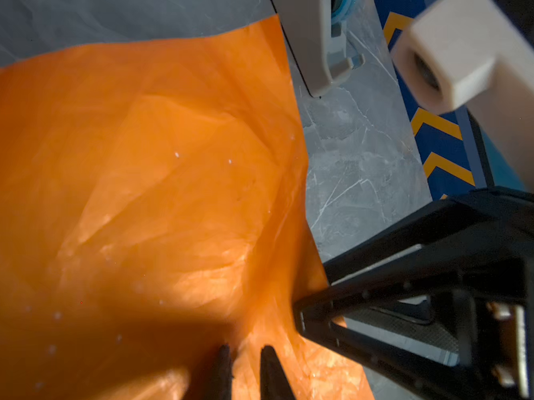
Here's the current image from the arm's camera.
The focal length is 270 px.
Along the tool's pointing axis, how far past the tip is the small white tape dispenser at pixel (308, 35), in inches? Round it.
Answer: 9
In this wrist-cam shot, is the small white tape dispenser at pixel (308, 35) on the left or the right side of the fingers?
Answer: right
